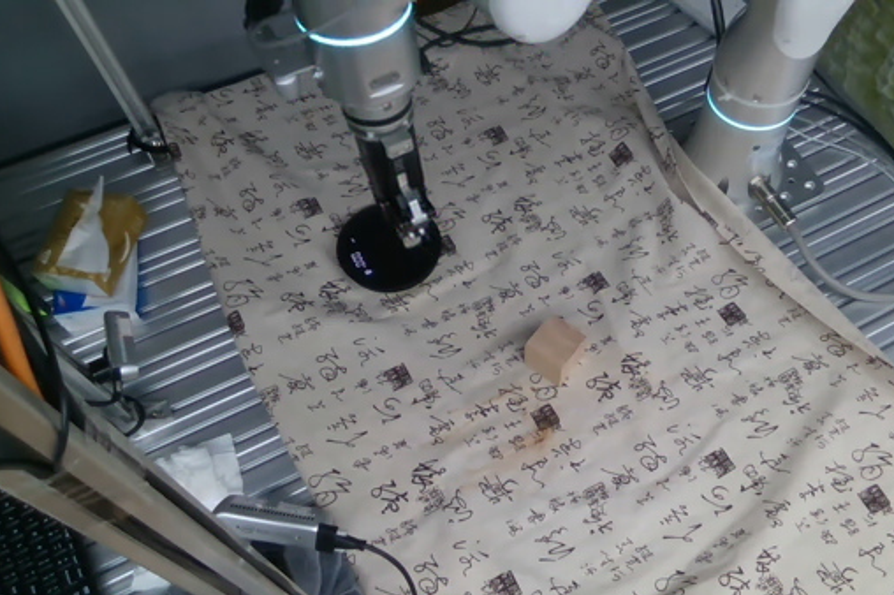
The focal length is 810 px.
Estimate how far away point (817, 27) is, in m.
0.929
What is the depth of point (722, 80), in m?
1.048
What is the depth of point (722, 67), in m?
1.038
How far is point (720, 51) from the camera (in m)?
1.040
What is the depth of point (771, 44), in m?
0.954
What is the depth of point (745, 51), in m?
0.988
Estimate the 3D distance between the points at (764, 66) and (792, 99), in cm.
8.4
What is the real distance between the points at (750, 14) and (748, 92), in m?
0.103
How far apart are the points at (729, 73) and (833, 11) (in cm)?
14.9
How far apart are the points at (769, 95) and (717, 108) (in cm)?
8.4
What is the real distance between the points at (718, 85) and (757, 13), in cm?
13.3
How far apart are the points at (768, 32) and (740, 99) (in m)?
0.114
